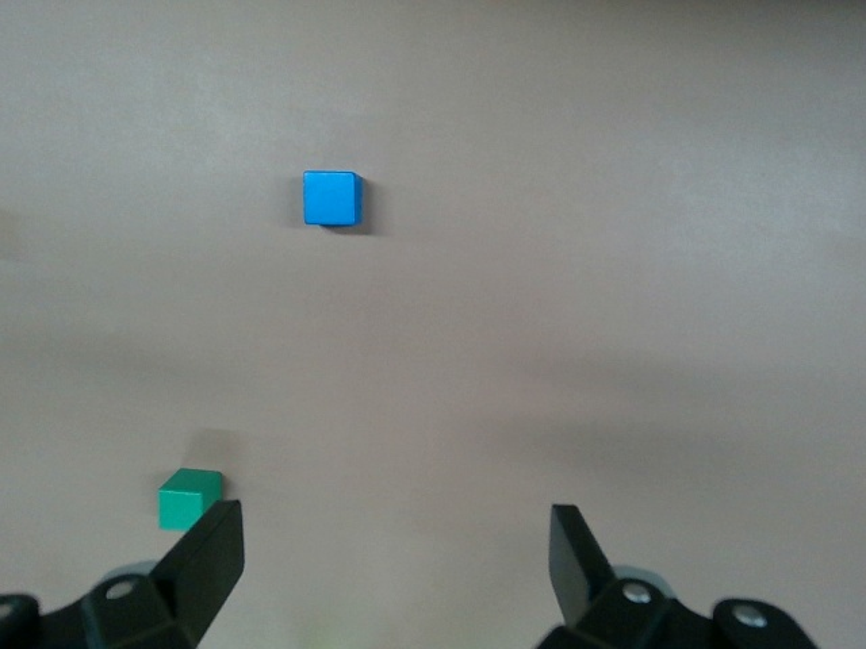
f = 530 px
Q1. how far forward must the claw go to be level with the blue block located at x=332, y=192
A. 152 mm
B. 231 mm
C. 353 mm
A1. C

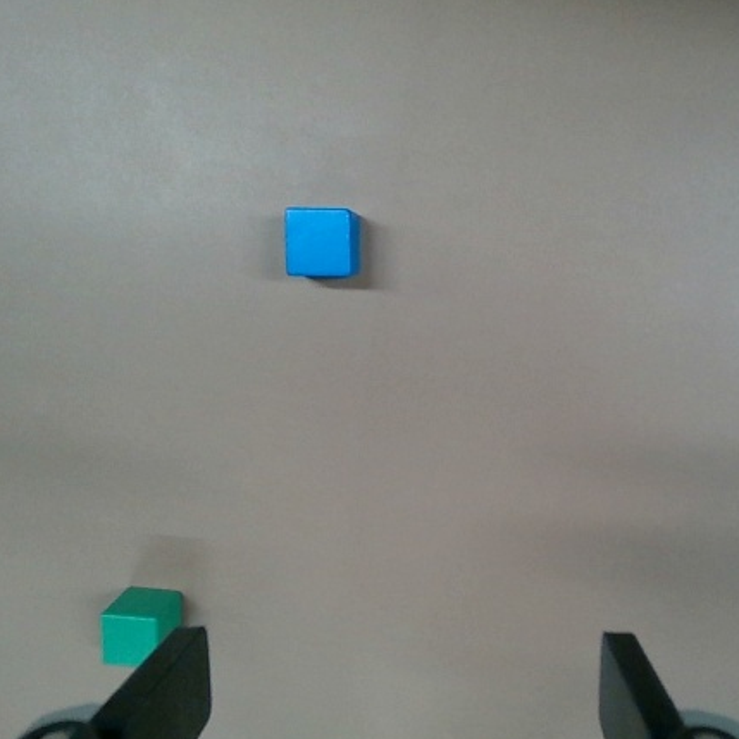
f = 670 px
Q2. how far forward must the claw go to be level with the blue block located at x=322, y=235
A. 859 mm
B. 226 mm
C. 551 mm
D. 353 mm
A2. D

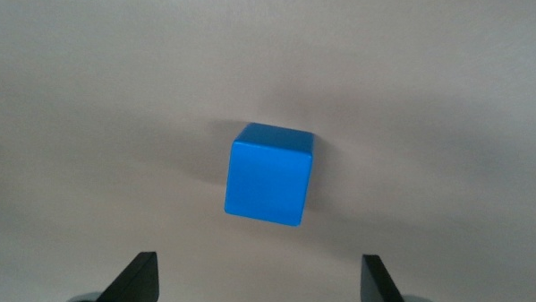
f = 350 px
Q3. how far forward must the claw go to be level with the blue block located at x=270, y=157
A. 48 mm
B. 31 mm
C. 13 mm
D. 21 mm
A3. A

